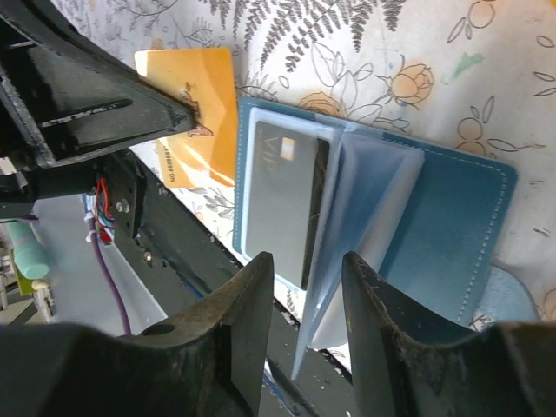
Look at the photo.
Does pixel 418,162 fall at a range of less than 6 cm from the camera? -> No.
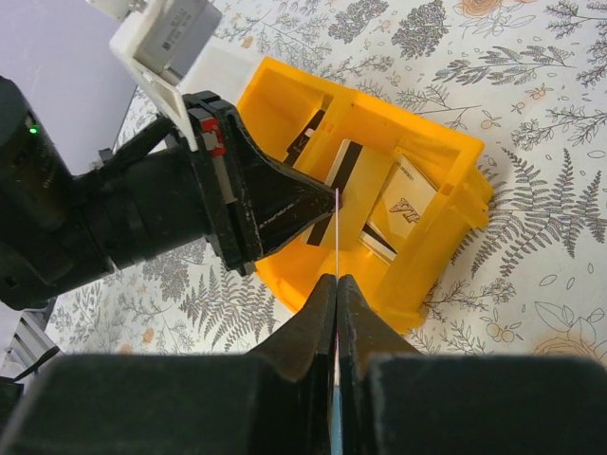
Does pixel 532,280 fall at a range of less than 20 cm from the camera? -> No.
